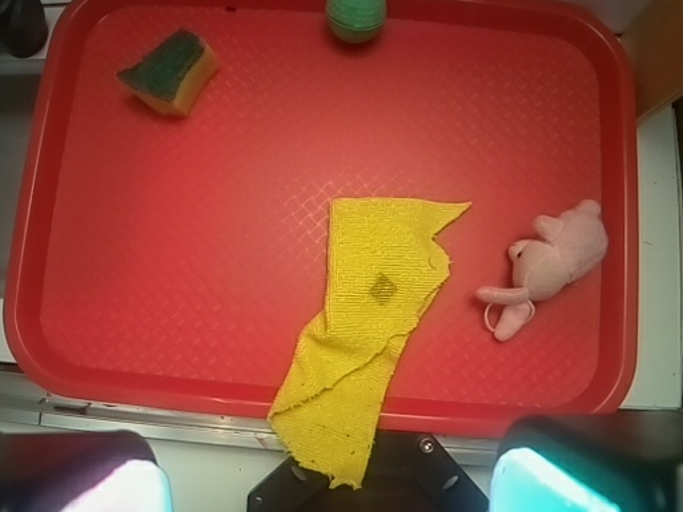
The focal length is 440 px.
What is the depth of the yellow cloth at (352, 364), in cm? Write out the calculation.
Physical span ≈ 18.0 cm
Edge pixels: (321, 473), (402, 198)
Span in the image = sqrt((402 - 321)^2 + (473 - 198)^2) = 287 px
Depth = focal length * physical span / span in the image = 440 * 18.0 / 287 = 27.6 cm
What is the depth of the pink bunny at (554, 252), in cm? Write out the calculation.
Physical span ≈ 9.4 cm
Edge pixels: (484, 310), (601, 214)
Span in the image = sqrt((601 - 484)^2 + (310 - 214)^2) = 151 px
Depth = focal length * physical span / span in the image = 440 * 9.4 / 151 = 27.4 cm
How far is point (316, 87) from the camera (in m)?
0.304
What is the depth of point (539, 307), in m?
0.286
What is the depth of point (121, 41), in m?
0.309
